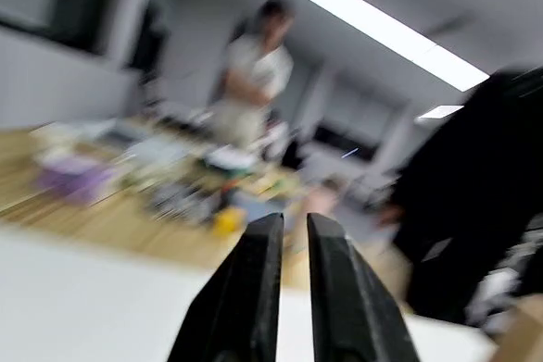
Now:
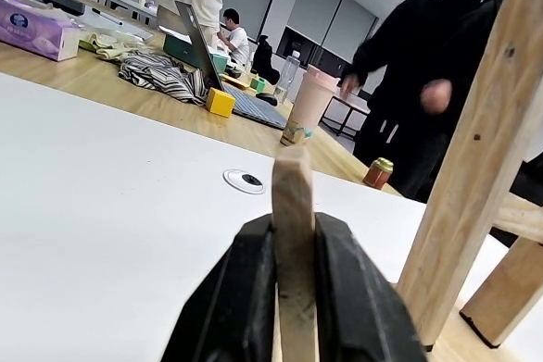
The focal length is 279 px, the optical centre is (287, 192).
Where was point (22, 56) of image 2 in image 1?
[62, 206]
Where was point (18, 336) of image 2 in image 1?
out of view
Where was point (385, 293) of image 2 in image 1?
on the gripper
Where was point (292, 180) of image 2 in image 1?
moved
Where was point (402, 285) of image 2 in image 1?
out of view
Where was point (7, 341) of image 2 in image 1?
out of view
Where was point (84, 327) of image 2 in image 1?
out of view
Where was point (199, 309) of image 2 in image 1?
on the gripper
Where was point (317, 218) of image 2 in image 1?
on the gripper
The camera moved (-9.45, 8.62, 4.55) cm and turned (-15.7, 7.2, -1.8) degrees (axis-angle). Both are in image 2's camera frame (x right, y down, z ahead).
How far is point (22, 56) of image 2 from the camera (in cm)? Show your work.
Same point in image 1: (62, 206)
Lens distortion: small
With the camera's turn undone = (62, 206) rotated by (15.7, -7.2, 1.8) degrees = (-10, 116)
Parallax in y = 116 - 56 = 60 px
Pixels from centre = 116 - 192 = -76 px
Depth = (focal length · move down - pixels from centre · move ahead) / parallax = (279 · 8.62 - (-76) · 4.55) / 60 = (2404.98 - (-345.8)) / 60 = 2750.78 / 60 = 45.8 cm
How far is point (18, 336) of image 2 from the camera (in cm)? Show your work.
Same point in image 1: out of view, so can't triangulate
Depth ≈ 13.5 cm
